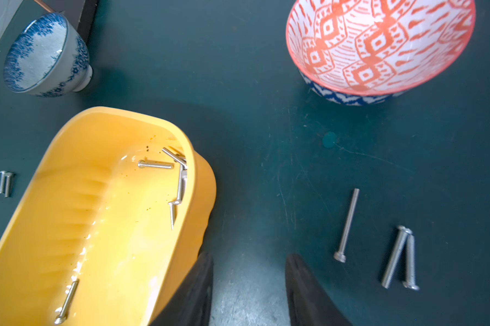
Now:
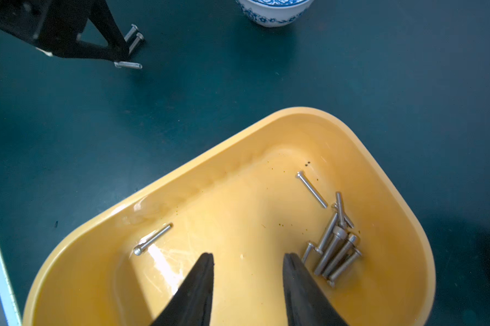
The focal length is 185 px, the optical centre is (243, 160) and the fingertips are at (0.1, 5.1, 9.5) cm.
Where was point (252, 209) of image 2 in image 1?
[125, 216]
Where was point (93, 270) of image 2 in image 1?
out of view
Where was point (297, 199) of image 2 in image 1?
[151, 180]
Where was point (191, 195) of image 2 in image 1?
[74, 247]
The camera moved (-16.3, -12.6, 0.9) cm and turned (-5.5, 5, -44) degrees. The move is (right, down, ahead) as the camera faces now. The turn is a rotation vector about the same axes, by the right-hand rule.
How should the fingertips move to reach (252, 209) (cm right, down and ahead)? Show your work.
Same point in image 1: (125, 216)
Lens distortion: small
With the camera's turn undone = (125, 216) rotated by (5.5, -5, 44) degrees = (102, 93)
Disparity in x = 102 − 252 = -150 px
Pixels from centre = 102 − 243 = -141 px
Depth = (focal length × move right − pixels from centre × move ahead) / disparity = (185 × (-16.3) − (-141) × 0.9) / (-150) = (-3015.5 − (-126.9)) / (-150) = -2888.6 / (-150) = 19.3 cm
Right of the camera ≈ 0.9 cm
Down from the camera ≈ 4.7 cm
Offset = (right, down, depth) − fingertips = (0.9, 4.7, 19.3) − (0.1, 5.1, 9.5) = (0.8, -0.4, 9.8) cm
Would closing now pinch that exact spot? no
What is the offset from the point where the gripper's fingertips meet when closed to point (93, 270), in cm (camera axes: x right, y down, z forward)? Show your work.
Same point in image 1: out of view, so can't triangulate
Depth by eye ≈ 15.0 cm
Right of the camera ≈ -12.2 cm
Down from the camera ≈ 8.3 cm
Offset = (right, down, depth) − fingertips = (-12.2, 8.3, 15.0) − (0.1, 5.1, 9.5) = (-12.3, 3.2, 5.5) cm
Would closing now pinch that exact spot? no
